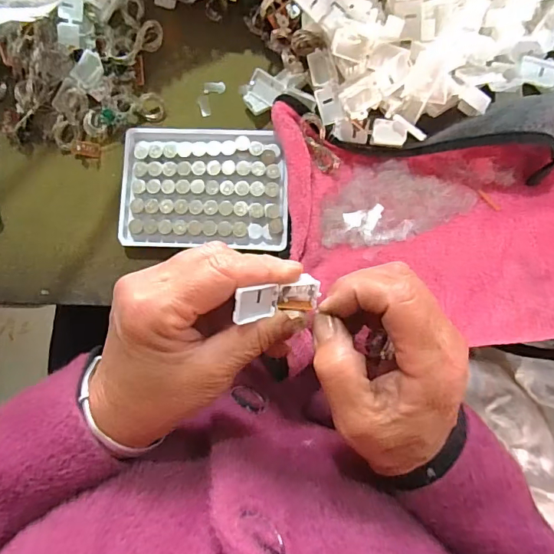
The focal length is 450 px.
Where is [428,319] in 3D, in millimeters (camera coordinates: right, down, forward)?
(76, 21, 233)

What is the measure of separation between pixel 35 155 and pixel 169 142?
118 mm

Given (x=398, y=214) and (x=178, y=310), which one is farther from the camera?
(x=398, y=214)

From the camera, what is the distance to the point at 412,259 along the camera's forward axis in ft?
1.13

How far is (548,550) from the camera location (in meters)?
0.27

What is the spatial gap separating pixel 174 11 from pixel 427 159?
243 millimetres

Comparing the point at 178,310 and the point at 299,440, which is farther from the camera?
the point at 299,440

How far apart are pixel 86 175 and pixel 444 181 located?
0.939ft

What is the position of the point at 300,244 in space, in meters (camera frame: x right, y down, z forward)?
(0.017, -0.025, 0.339)

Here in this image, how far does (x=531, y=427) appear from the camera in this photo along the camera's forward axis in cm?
96.9

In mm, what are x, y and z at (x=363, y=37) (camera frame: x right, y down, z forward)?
(61, -170, 314)

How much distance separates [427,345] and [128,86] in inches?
11.91

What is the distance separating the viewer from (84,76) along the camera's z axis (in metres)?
0.35

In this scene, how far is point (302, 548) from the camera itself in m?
0.23

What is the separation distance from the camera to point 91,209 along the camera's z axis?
360 millimetres

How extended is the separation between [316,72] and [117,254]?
0.21m

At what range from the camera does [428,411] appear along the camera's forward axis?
0.769 feet

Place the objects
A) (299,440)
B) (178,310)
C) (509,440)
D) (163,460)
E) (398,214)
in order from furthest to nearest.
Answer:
(509,440)
(398,214)
(299,440)
(163,460)
(178,310)

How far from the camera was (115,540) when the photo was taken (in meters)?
0.21

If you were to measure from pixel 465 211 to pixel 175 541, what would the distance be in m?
0.29

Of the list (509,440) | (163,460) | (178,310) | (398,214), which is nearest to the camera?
(178,310)

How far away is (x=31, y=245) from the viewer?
357 millimetres

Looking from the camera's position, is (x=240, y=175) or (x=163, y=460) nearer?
(x=163, y=460)
